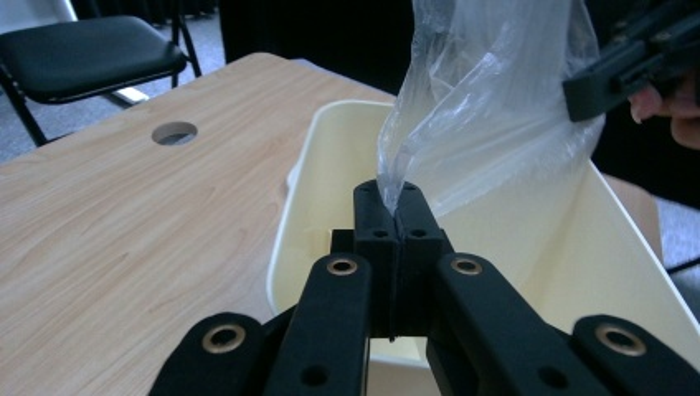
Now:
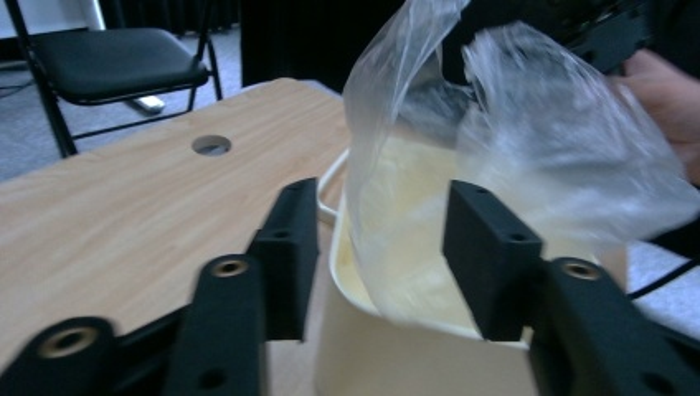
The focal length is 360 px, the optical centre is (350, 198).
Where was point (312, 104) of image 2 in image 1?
[290, 79]
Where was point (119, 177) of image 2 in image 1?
[66, 178]
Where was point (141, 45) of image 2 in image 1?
[111, 34]
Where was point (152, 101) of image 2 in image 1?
[135, 94]
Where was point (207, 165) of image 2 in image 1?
[168, 157]
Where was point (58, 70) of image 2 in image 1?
[21, 68]
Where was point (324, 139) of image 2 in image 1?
[303, 116]
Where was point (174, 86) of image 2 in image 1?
[151, 75]
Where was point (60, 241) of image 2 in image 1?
out of view
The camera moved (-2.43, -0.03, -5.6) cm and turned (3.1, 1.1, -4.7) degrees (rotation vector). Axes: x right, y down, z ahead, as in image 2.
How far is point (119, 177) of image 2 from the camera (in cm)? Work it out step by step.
Match in image 1: (66, 178)
Lens distortion: small
Corrected for the turn = (66, 178) rotated by (-3.1, -1.1, 4.7) degrees = (57, 174)
Disparity in x = 57 − 119 = -62 px
Pixels from centre = 57 − 350 = -293 px
Depth = (focal length × move right − pixels from centre × move ahead) ÷ disparity = (360 × (-2.43) − (-293) × (-5.6)) ÷ (-62) = (-874.8 − 1640.8) ÷ (-62) = -2515.6 ÷ (-62) = 40.6 cm
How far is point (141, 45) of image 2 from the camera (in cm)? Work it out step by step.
Match in image 1: (111, 34)
Lens distortion: small
Corrected for the turn = (111, 34) rotated by (-3.1, -1.1, 4.7) degrees = (120, 36)
Disparity in x = 120 − 141 = -21 px
Pixels from centre = 120 − 350 = -230 px
Depth = (focal length × move right − pixels from centre × move ahead) ÷ disparity = (360 × (-2.43) − (-230) × (-5.6)) ÷ (-21) = (-874.8 − 1288) ÷ (-21) = -2162.8 ÷ (-21) = 103.0 cm
